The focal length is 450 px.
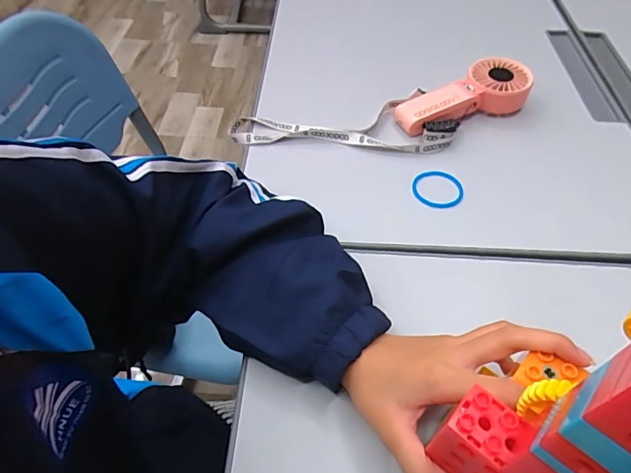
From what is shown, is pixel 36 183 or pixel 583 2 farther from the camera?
pixel 583 2

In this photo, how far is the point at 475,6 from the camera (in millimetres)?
979

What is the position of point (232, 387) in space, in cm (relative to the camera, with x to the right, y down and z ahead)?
(-12.3, 22.4, 67.2)

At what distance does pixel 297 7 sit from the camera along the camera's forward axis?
40.12 inches

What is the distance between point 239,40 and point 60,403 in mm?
1876

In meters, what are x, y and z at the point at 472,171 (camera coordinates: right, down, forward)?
(0.201, -0.083, 0.579)

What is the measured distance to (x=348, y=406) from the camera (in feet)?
1.17

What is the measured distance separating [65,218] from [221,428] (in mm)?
326

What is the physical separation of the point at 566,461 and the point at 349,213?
0.46 metres

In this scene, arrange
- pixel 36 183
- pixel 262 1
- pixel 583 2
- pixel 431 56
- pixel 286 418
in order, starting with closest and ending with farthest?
pixel 36 183
pixel 286 418
pixel 583 2
pixel 431 56
pixel 262 1

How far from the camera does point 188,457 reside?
45.4cm

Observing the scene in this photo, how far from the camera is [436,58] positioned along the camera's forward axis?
112.8 cm

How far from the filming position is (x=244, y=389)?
1.200 feet

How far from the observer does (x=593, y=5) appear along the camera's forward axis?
36.09 inches

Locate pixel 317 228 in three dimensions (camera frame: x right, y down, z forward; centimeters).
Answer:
(0.1, -0.7, 40.2)

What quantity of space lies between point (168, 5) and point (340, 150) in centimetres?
185.5

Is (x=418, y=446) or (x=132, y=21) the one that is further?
(x=132, y=21)

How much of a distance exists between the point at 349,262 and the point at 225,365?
373 millimetres

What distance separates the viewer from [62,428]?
30.7 cm

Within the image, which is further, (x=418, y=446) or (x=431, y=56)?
(x=431, y=56)

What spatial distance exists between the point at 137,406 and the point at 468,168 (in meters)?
0.47

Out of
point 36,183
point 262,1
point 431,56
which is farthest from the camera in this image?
point 262,1

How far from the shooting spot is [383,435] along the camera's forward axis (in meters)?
0.30
